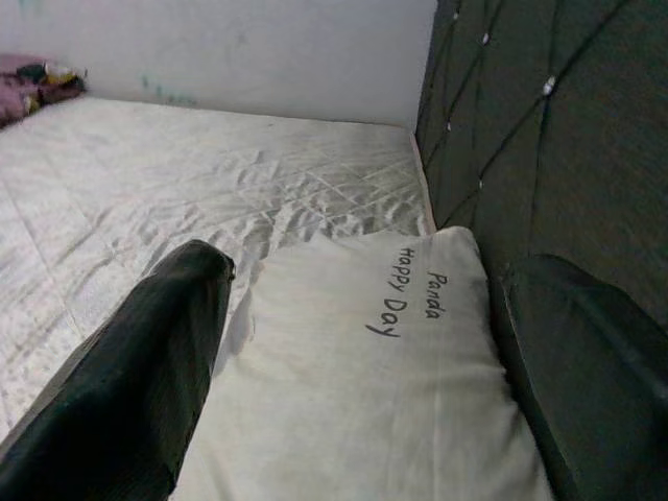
(1) does pixel (x=60, y=71) sit further than 0.54 m away from the lens
A. No
B. Yes
Solution: B. Yes
(2) does pixel (x=589, y=397) sit further than 0.04 m away from the lens
A. Yes
B. No
Solution: A. Yes
(3) does pixel (x=397, y=203) sit further than 0.42 m away from the lens
A. No
B. Yes
Solution: B. Yes
(4) does pixel (x=531, y=215) sit further than 0.78 m away from the lens
A. Yes
B. No
Solution: B. No
